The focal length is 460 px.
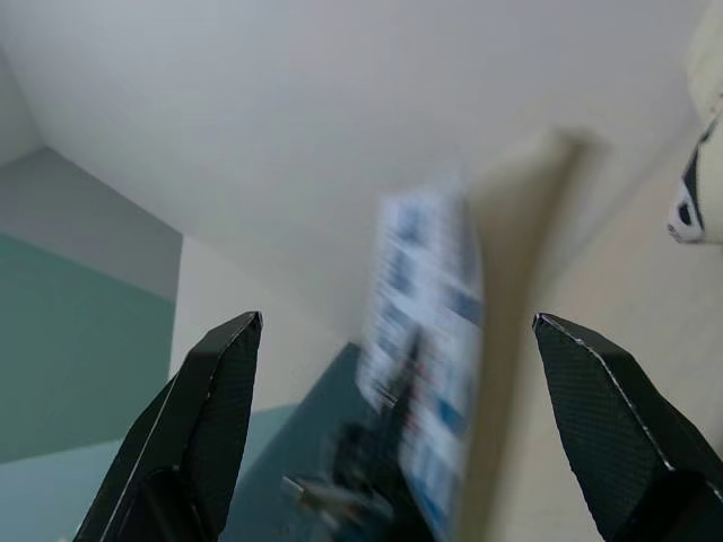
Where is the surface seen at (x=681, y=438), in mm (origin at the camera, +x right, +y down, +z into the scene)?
(49, 26, 69)

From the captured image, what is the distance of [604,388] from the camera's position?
0.082m

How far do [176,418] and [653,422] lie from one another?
0.075 m

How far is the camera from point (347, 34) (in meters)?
0.823

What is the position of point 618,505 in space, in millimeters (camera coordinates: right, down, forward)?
(43, 40, 76)

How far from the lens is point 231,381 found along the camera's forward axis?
8.7 centimetres

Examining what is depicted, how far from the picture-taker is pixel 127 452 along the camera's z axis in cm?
7.1

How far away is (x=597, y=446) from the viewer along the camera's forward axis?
0.083 metres

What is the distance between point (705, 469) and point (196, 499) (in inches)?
2.98

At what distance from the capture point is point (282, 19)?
828 mm

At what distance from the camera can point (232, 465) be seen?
0.085 meters

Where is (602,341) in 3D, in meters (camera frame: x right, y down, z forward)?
(0.050, 0.015, 0.094)

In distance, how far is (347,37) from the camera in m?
0.826

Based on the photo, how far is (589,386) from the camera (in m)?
0.087

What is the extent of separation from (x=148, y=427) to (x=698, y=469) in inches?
3.28
